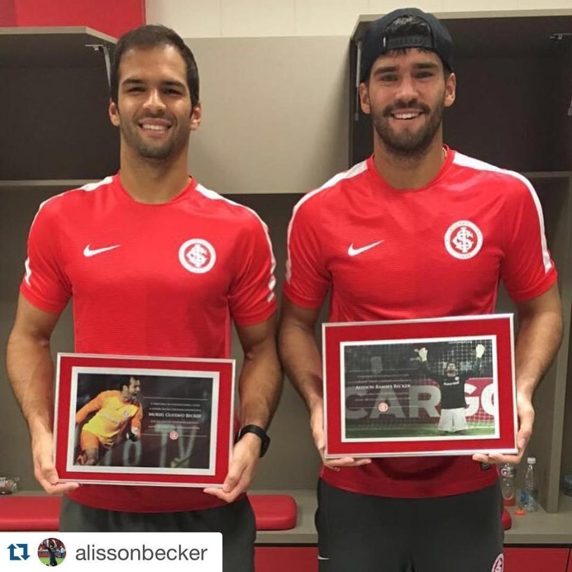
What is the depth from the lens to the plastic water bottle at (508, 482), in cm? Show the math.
Edges: (508, 463), (507, 506)
Actual size across the line of sight ~ 15.4 cm
Apparent size = sqrt((508 - 507)**2 + (506 - 463)**2) = 43 px
Focal length ~ 630 px
Distance from the camera = focal length * actual size / apparent size = 630 * 15.4 / 43 = 225.6 cm
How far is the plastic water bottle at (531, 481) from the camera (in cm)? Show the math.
Edges: (529, 456), (530, 511)
Actual size across the line of sight ~ 19.5 cm
Apparent size = sqrt((530 - 529)**2 + (511 - 456)**2) = 55 px
Distance from the camera = focal length * actual size / apparent size = 630 * 19.5 / 55 = 223.4 cm
